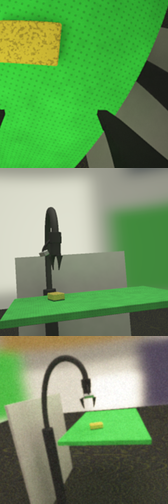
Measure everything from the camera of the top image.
Depth reading at the spot at pixel 39,39?
A: 38.1 centimeters B: 26.3 centimeters C: 18.2 centimeters
C
Would you say the spot at pixel 126,66 sits under 20 centimeters away from the camera?
A: Yes B: No
B
What's the camera depth reading for the sponge at pixel 26,42?
A: 36.2 centimeters B: 73.4 centimeters C: 17.9 centimeters
C
Which is further off, the spot at pixel 36,149 or the spot at pixel 88,51?
A: the spot at pixel 36,149 B: the spot at pixel 88,51
A
Given 10 centimeters, is the spot at pixel 18,133 nearer the camera than that?
A: Yes B: No
B
